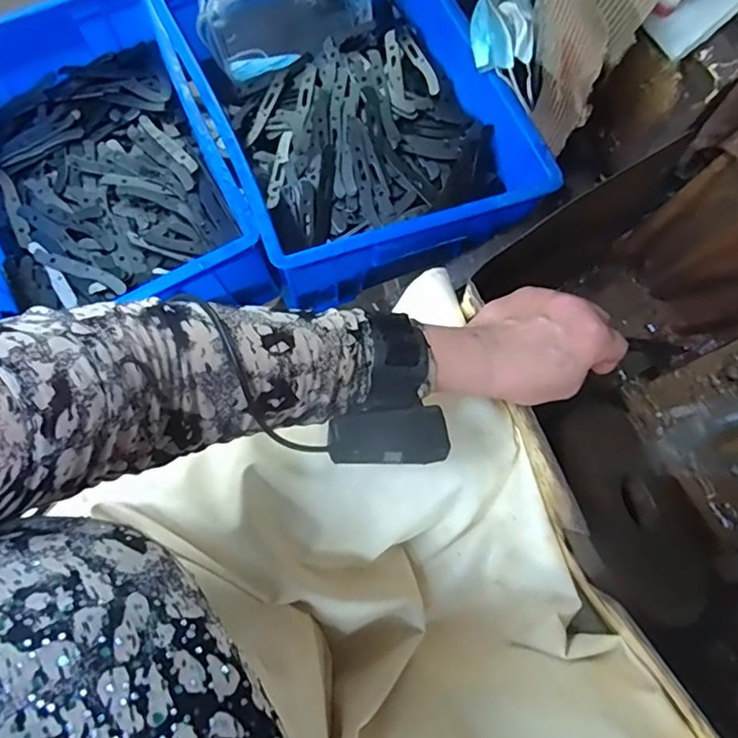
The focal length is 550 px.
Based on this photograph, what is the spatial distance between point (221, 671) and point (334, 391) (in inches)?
6.14

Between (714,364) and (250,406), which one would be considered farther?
(714,364)

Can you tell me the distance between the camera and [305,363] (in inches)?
12.17

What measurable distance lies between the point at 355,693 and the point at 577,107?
0.510m

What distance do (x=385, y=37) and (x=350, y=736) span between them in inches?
28.58

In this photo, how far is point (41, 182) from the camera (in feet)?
2.088

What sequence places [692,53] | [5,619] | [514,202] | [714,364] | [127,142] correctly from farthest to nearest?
[127,142] → [514,202] → [714,364] → [692,53] → [5,619]

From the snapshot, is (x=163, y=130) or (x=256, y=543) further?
(x=163, y=130)

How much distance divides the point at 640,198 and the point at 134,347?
0.499 metres

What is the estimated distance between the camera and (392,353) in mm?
330

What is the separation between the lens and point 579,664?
1.437 ft

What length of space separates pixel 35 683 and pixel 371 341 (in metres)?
0.221

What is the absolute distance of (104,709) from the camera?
18.5 centimetres

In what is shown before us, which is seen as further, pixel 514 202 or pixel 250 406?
pixel 514 202

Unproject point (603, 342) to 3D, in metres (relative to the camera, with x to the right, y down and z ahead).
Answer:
(0.159, -0.018, 0.376)

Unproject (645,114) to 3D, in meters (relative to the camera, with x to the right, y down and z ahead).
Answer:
(0.260, -0.240, 0.517)

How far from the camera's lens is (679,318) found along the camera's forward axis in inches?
23.74

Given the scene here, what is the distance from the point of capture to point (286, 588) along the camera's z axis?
39.3 centimetres

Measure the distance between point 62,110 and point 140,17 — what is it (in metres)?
0.151

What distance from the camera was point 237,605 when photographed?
37.6 cm

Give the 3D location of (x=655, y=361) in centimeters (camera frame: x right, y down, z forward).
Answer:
(27.4, -0.7, 53.1)

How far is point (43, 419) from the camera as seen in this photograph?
218 mm

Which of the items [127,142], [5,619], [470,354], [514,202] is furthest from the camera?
[127,142]
